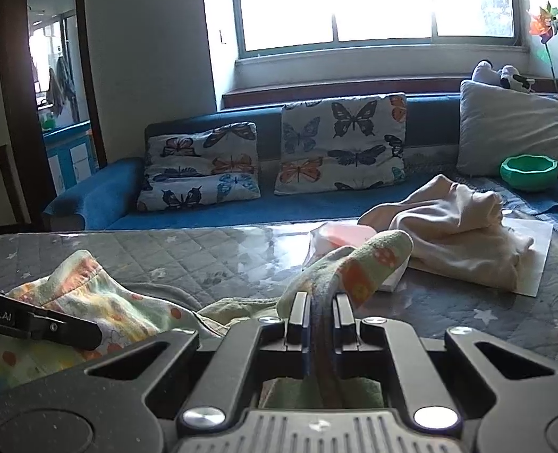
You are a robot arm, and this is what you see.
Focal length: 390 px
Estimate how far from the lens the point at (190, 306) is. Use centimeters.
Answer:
48.0
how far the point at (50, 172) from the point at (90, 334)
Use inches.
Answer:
122.7
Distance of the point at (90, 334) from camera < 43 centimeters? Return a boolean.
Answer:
true
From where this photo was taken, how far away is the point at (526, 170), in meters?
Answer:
1.493
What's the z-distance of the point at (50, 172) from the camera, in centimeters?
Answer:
277.0
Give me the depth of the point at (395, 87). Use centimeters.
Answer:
221.2
